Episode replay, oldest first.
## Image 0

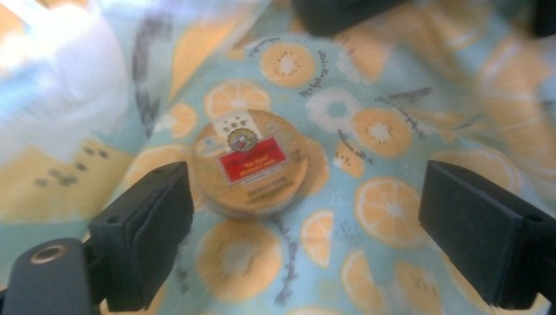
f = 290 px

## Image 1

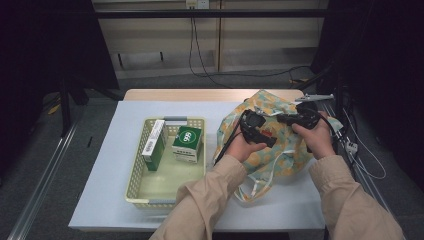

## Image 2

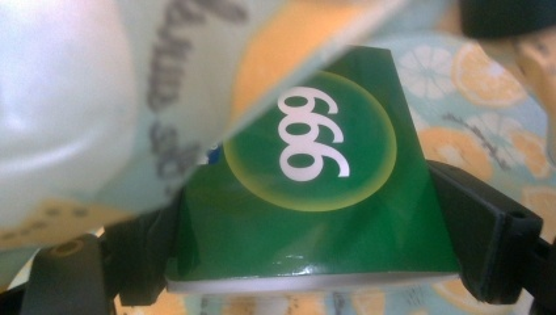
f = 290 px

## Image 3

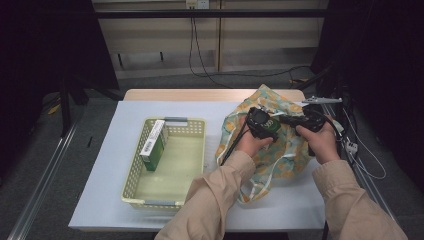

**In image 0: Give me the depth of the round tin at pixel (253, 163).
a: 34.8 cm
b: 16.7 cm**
b

